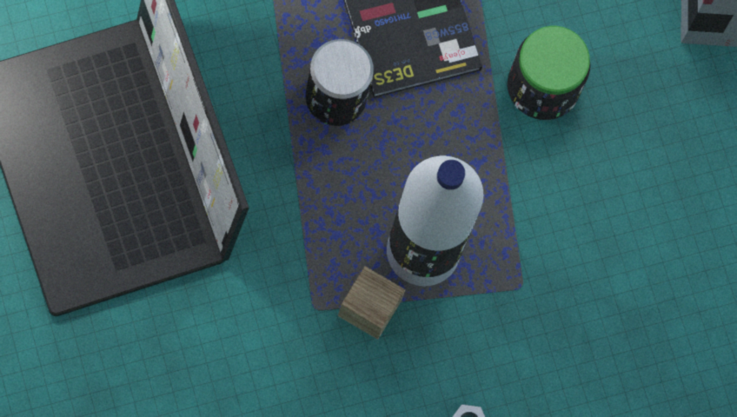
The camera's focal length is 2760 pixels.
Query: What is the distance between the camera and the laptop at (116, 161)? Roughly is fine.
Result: 327 centimeters
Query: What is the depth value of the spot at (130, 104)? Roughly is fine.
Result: 330 centimeters
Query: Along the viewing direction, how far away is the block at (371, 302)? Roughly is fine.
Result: 320 centimeters
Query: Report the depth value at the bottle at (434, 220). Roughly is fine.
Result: 304 centimeters
